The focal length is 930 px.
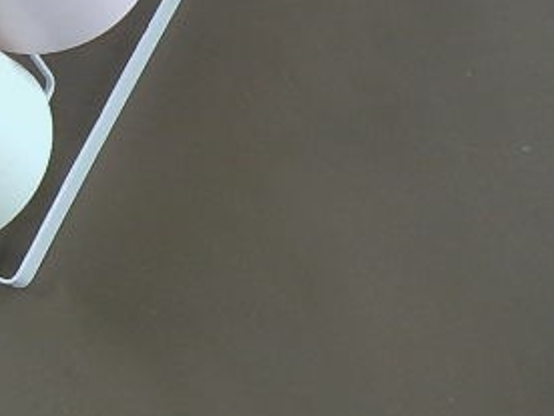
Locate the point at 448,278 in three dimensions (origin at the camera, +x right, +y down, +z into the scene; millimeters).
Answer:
(72, 29, 385)

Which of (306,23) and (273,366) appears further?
(306,23)

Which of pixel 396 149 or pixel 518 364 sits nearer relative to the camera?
pixel 518 364

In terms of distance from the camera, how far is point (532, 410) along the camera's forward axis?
0.369 meters

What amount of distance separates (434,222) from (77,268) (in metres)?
0.151

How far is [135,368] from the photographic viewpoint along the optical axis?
391 millimetres

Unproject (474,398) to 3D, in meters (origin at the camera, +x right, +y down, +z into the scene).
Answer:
(0.080, 0.078, 0.373)

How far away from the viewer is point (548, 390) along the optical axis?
37.0 centimetres

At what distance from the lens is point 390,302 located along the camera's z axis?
38.6cm

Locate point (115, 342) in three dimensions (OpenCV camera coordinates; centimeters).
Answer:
(-6.6, 5.5, 39.4)

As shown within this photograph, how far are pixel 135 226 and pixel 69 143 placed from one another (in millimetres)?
47

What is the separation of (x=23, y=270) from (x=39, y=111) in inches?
4.13

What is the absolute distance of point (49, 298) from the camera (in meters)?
0.402

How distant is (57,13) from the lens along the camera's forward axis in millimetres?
315

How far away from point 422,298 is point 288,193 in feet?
0.238

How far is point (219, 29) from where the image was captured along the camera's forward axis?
1.386 ft

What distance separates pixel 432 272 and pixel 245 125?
0.103 m

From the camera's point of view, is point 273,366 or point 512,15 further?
point 512,15

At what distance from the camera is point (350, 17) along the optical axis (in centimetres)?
41.7

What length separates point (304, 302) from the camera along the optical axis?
0.390 m
